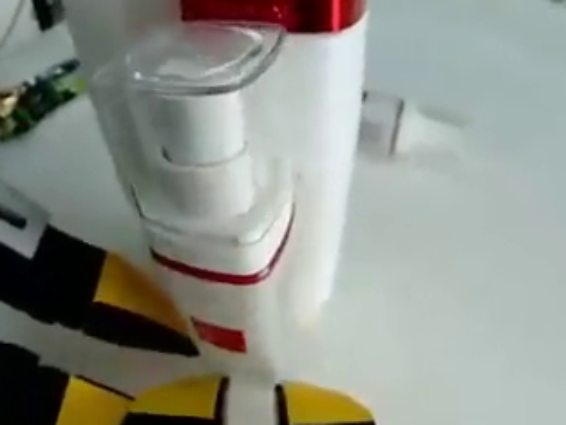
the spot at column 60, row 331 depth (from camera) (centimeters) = 15
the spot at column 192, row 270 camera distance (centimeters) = 8
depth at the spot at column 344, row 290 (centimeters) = 16
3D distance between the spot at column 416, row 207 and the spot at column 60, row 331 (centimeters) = 19
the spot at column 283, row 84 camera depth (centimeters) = 7
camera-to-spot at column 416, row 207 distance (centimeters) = 20
